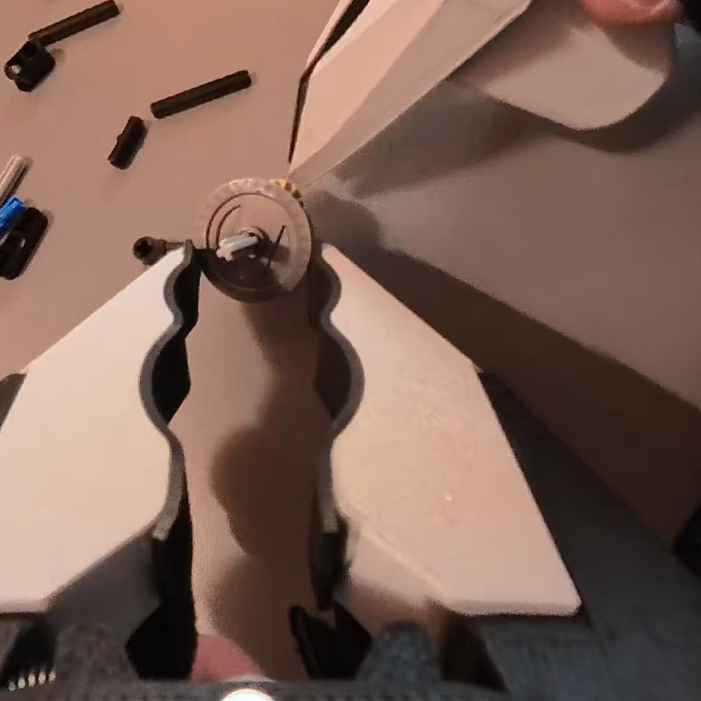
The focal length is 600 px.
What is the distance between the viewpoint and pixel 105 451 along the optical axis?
7.7cm

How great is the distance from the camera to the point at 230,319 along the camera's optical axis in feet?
0.53

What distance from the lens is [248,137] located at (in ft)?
0.56

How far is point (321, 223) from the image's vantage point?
165mm

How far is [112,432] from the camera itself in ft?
0.26

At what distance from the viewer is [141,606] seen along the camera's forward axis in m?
0.07

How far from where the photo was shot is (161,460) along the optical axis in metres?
0.08

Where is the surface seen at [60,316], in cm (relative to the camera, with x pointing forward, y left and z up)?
(16.3, 8.5, 1.0)

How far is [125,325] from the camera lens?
0.10m

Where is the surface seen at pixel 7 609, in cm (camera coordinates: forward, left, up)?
(5.9, 3.6, -2.7)

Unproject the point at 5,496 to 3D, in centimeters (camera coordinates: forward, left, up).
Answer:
(6.9, 4.3, -1.8)

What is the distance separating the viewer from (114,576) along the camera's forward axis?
0.213ft
